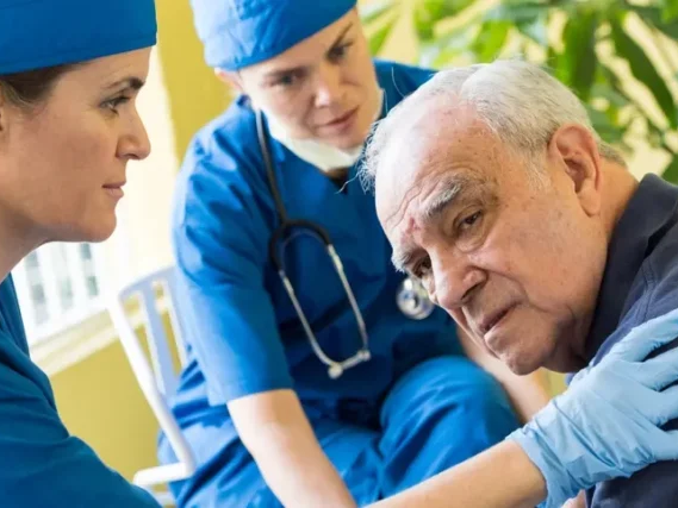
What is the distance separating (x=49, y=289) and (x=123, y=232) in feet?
0.86

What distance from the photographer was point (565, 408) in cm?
105

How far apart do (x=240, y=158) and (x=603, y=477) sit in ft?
3.04

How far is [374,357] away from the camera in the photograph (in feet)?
5.80

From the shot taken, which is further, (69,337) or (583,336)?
(69,337)

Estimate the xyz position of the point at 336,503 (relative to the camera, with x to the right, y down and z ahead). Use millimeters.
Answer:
(-4, 375, 1452)

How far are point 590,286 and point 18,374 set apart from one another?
25.0 inches

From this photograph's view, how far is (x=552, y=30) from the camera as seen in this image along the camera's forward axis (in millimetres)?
2977

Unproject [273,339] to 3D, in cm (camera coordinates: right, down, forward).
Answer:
(-11, 14, 159)

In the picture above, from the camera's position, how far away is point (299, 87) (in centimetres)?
165

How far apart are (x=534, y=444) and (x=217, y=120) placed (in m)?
0.98

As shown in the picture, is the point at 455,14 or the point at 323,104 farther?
the point at 455,14

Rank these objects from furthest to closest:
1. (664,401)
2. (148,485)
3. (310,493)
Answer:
1. (148,485)
2. (310,493)
3. (664,401)

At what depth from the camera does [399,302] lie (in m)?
1.77

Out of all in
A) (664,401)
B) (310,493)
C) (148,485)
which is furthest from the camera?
(148,485)

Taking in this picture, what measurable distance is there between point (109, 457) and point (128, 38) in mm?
1621

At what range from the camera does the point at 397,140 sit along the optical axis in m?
1.11

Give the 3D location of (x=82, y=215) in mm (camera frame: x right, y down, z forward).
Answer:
(-305, -45, 1150)

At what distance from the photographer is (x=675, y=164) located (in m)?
2.23

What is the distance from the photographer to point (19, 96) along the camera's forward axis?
108 centimetres

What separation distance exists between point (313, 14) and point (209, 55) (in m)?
0.23

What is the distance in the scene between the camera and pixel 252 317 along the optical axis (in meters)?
1.58
